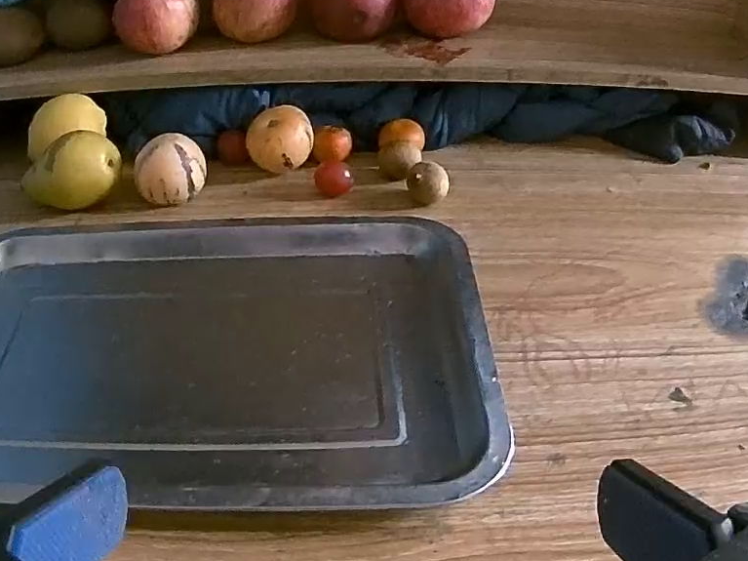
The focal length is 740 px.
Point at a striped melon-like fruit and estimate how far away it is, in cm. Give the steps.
Pixel: (171, 169)
Edges: (133, 170), (207, 170)
Span in pixels = 207 − 133 = 74 px
Physical span ≈ 4.8 cm
Distance = focal length × physical span ÷ span in pixels = 740 × 4.8 ÷ 74 = 48.0 cm
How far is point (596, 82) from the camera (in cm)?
48.1
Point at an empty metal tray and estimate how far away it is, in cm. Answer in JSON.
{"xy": [479, 322], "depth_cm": 35.4}
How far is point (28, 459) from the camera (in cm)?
30.2
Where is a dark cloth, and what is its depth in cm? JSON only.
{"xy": [451, 105], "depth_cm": 50.5}
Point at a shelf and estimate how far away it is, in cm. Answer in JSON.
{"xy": [598, 29], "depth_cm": 54.0}
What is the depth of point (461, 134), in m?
0.52
